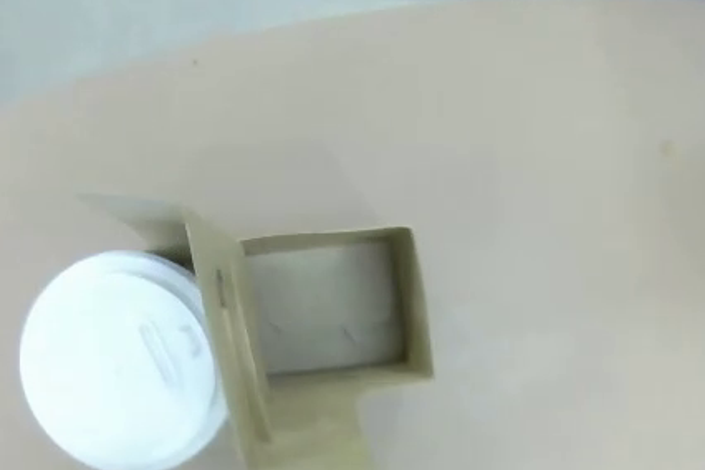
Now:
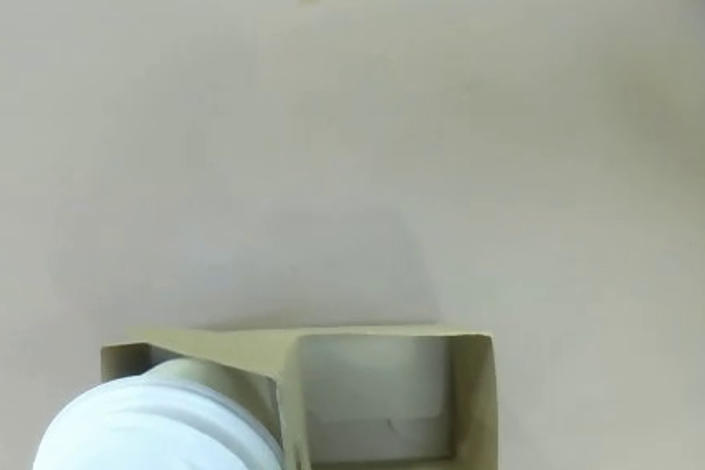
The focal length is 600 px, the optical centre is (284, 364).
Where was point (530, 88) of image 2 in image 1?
out of view
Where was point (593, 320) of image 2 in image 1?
out of view
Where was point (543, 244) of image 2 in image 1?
out of view
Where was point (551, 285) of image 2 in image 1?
out of view
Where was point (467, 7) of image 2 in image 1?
out of view
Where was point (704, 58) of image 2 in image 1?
out of view
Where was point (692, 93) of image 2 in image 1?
out of view
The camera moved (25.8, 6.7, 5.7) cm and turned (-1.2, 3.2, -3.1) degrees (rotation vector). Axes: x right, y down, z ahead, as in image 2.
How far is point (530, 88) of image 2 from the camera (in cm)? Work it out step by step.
Same point in image 1: out of view, so can't triangulate
Estimated depth ≈ 33.5 cm
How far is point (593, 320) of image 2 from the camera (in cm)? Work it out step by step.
Same point in image 1: out of view, so can't triangulate
Estimated depth ≈ 35.2 cm
